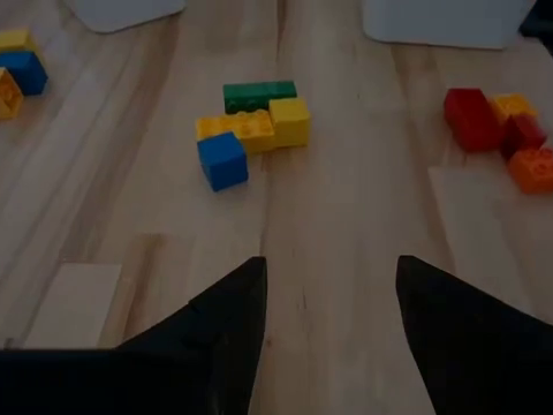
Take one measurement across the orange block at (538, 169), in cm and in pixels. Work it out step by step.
Actual span ~ 3.7 cm
Endpoints: (538, 149), (538, 193)
Span in the image = 193 - 149 = 44 px
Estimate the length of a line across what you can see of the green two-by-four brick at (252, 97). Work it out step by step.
Actual span ~ 6.2 cm
Endpoints: (225, 99), (296, 94)
Span in the image = sqrt((296 - 225)**2 + (99 - 94)**2) = 71 px
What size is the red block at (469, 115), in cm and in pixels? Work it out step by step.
Actual span ~ 7.0 cm
Endpoints: (453, 88), (489, 150)
Span in the image = sqrt((489 - 453)**2 + (150 - 88)**2) = 72 px
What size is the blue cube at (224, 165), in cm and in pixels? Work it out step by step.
Actual span ~ 3.9 cm
Endpoints: (215, 136), (231, 184)
Span in the image = sqrt((231 - 215)**2 + (184 - 136)**2) = 51 px
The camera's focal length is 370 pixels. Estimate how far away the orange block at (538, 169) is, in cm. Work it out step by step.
Distance from the camera = focal length * actual span / span in the image = 370 * 3.7 / 44 = 31.1 cm
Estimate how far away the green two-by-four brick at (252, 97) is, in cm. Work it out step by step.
Distance from the camera = focal length * actual span / span in the image = 370 * 6.2 / 71 = 32.3 cm
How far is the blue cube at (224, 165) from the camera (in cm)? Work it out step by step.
Distance from the camera = focal length * actual span / span in the image = 370 * 3.9 / 51 = 28.3 cm
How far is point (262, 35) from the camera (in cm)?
44.6
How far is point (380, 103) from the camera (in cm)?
37.5
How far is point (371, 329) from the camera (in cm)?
23.5
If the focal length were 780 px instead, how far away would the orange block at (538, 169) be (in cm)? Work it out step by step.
Distance from the camera = focal length * actual span / span in the image = 780 * 3.7 / 44 = 65.6 cm
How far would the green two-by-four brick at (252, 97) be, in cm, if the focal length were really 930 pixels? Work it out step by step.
Distance from the camera = focal length * actual span / span in the image = 930 * 6.2 / 71 = 81.2 cm
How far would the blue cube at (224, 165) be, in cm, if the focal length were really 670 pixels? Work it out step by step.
Distance from the camera = focal length * actual span / span in the image = 670 * 3.9 / 51 = 51.2 cm
